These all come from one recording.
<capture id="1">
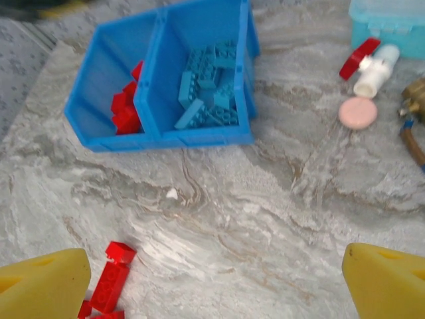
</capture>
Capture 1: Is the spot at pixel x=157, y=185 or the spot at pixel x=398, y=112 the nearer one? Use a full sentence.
Of the spot at pixel x=157, y=185 and the spot at pixel x=398, y=112, the one in front from the camera's view is the spot at pixel x=398, y=112.

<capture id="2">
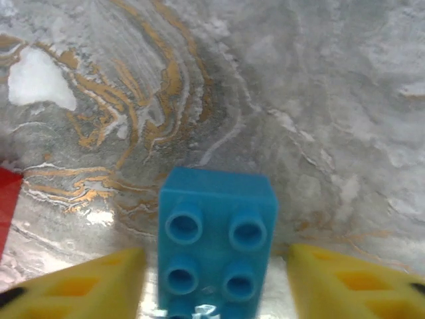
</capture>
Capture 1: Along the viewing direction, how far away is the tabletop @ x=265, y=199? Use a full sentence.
Judging by eye, the tabletop @ x=265, y=199 is 373 millimetres from the camera.

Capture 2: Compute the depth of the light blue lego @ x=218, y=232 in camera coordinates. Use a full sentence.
The light blue lego @ x=218, y=232 sits 72 millimetres from the camera.

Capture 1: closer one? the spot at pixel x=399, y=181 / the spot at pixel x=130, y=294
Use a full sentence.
Of the spot at pixel x=399, y=181 and the spot at pixel x=130, y=294, the one in front from the camera's view is the spot at pixel x=399, y=181.

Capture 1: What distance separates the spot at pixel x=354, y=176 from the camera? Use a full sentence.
Measured from the camera, the spot at pixel x=354, y=176 is 345 millimetres away.

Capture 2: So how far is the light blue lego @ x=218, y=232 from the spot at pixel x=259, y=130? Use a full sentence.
distance from the light blue lego @ x=218, y=232 to the spot at pixel x=259, y=130 is roughly 33 millimetres

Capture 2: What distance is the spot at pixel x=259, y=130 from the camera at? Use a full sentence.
From the lens, the spot at pixel x=259, y=130 is about 81 millimetres away.

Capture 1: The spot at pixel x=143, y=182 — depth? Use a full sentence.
The spot at pixel x=143, y=182 appears at a camera distance of 456 millimetres.

